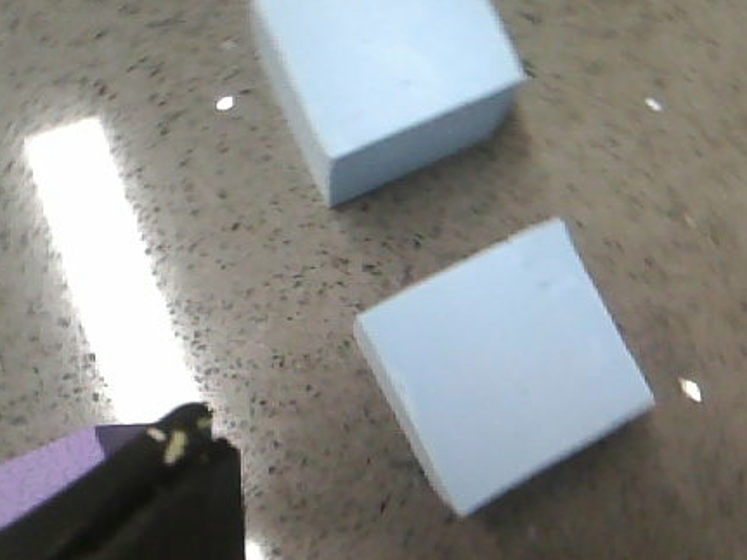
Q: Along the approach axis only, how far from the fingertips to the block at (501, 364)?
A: roughly 97 millimetres
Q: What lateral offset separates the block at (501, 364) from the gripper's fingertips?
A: left: 3 millimetres
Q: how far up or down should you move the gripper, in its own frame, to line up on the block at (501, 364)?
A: down: 41 millimetres
